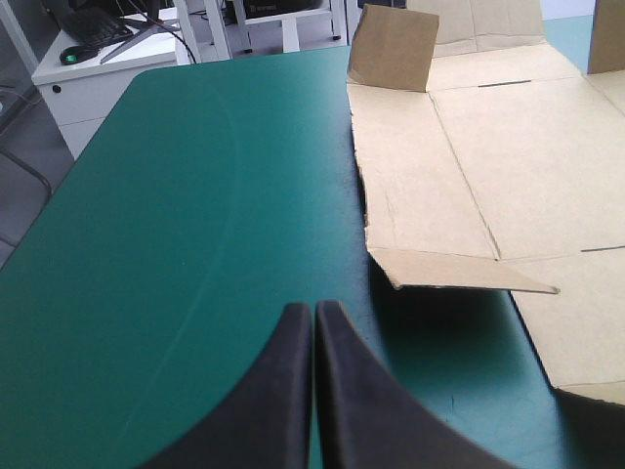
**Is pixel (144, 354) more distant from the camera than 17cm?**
Yes.

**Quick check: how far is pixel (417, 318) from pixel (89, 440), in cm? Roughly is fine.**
21cm.

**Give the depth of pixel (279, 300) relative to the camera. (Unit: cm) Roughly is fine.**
35cm.

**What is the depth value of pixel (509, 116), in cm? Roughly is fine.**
50cm.

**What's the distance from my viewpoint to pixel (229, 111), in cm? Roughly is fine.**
60cm.

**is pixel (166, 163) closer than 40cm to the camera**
No.

